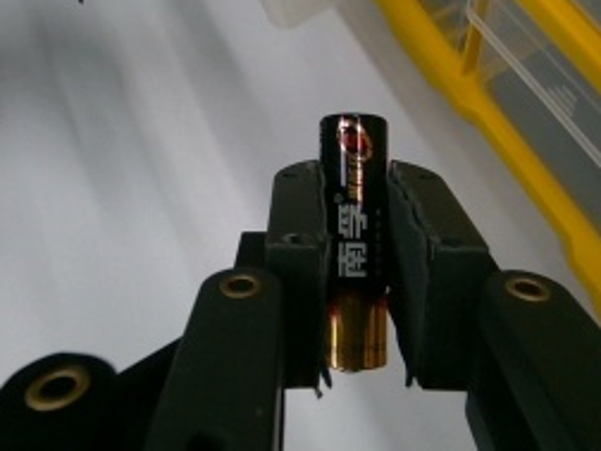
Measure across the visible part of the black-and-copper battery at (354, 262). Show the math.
Physical size ≈ 4.9 cm
Opposite edges: (354, 115), (354, 371)
Apparent size = 371 - 115 = 256 px
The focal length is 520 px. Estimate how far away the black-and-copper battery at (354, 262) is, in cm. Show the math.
Distance from the camera = focal length × physical size / apparent size = 520 × 4.9 / 256 = 10.0 cm
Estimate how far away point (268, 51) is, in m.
0.328
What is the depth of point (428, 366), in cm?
7.8
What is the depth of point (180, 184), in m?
0.304
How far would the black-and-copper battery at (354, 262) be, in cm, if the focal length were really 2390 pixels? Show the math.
Distance from the camera = focal length × physical size / apparent size = 2390 × 4.9 / 256 = 45.7 cm
